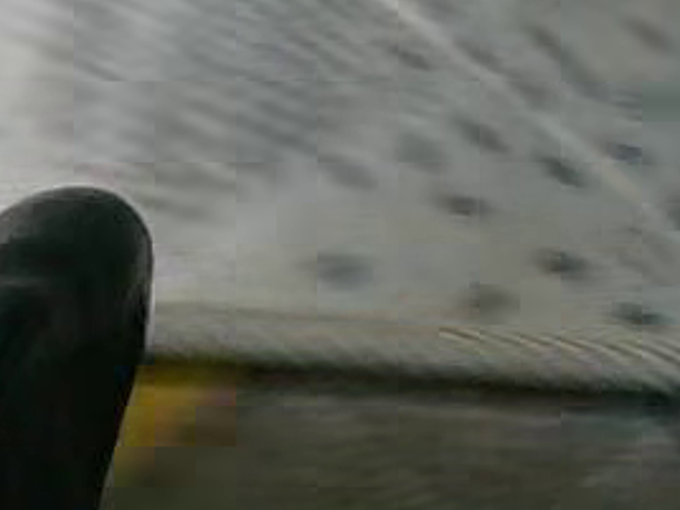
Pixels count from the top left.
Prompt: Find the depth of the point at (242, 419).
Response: 17.3cm

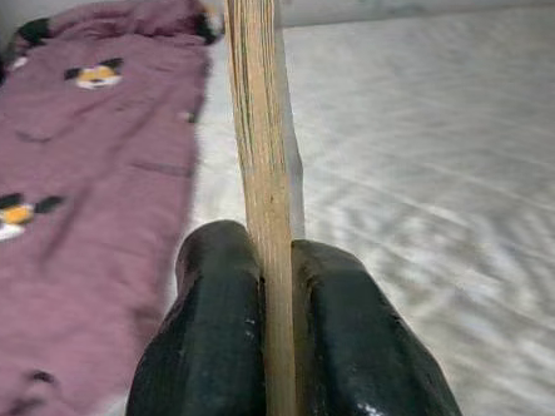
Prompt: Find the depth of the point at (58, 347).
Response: 49.6cm

